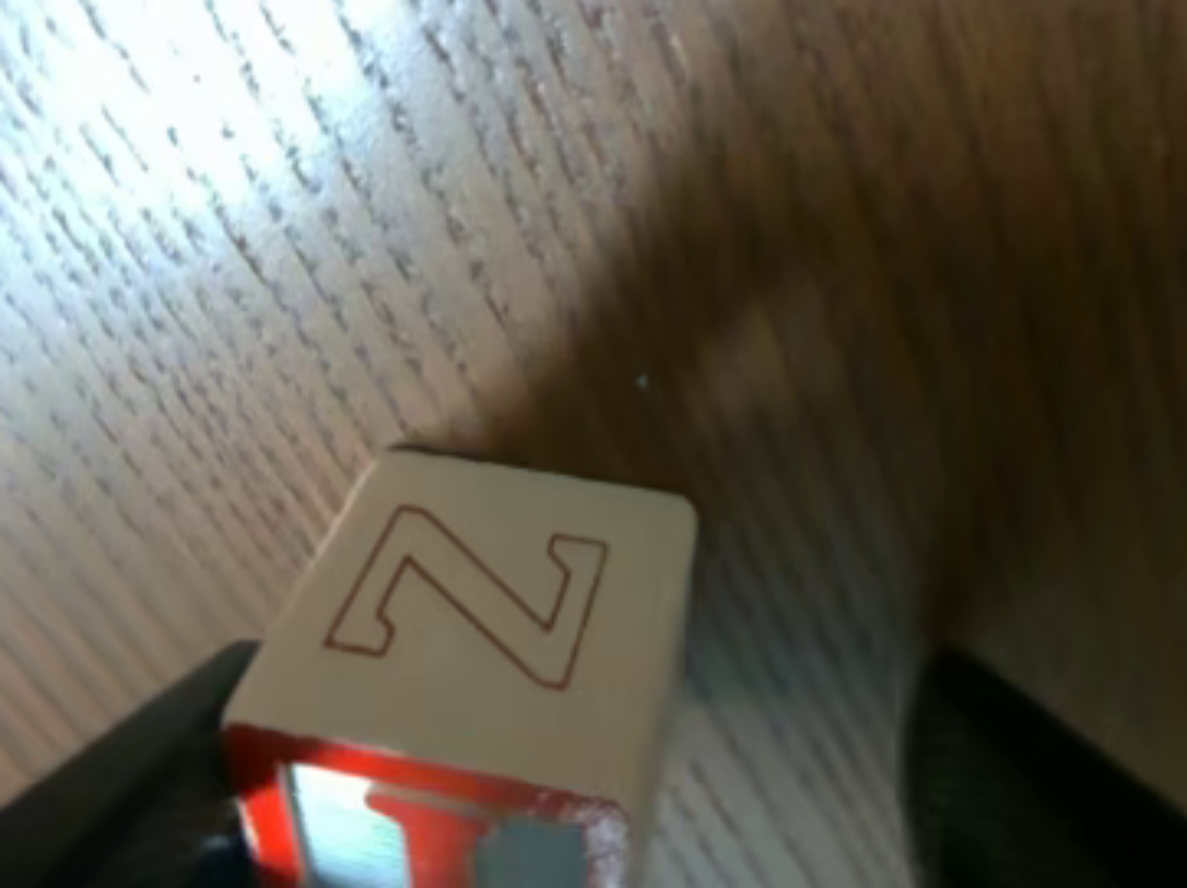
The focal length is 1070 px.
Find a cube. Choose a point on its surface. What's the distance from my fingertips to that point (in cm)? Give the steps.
Where the fingertips would meet: at (577, 702), depth: about 9.5 cm
Cube: at (444, 715), depth: about 7.4 cm
Ahead = object depth - fingertip depth = 7.4 - 9.5 = -2.1 cm
Right of the fingertips: about -0.9 cm
Down from the fingertips: about -0.7 cm
Distance = sqrt(ahead^2 + right^2 + down^2) = sqrt((-2.1)^2 + (-0.9)^2 + (-0.7)^2) = 2.4 cm
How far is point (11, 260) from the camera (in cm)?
9.6
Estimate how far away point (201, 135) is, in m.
0.085
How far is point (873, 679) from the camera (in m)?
0.101
